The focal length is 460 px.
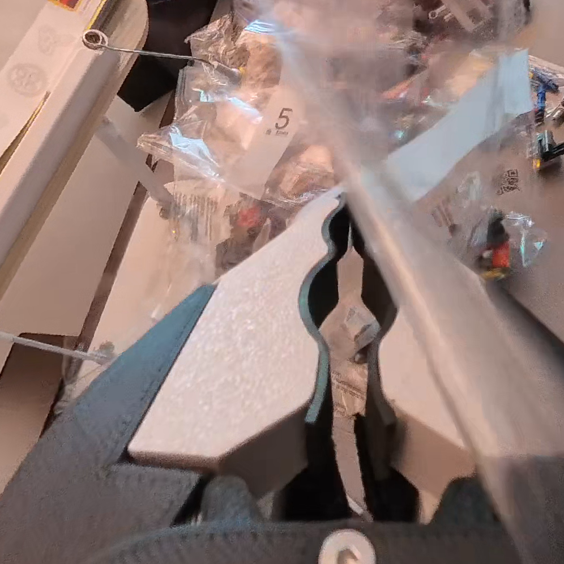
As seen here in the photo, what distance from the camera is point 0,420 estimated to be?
0.481m

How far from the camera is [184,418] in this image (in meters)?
0.073

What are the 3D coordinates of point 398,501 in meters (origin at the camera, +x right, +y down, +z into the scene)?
(0.067, 0.120, 0.256)

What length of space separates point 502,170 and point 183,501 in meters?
0.129

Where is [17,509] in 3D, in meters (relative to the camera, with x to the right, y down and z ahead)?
(-0.032, 0.028, 0.066)

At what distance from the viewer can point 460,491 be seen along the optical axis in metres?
0.058

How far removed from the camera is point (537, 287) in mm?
256

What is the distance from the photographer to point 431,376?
74mm

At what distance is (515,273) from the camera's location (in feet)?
0.873

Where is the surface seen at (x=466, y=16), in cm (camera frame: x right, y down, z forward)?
(5.4, -7.8, 12.1)

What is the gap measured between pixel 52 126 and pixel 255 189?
0.149 meters

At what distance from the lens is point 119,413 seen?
0.076 m

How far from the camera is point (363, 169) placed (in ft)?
0.272

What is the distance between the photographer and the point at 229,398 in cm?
7.5
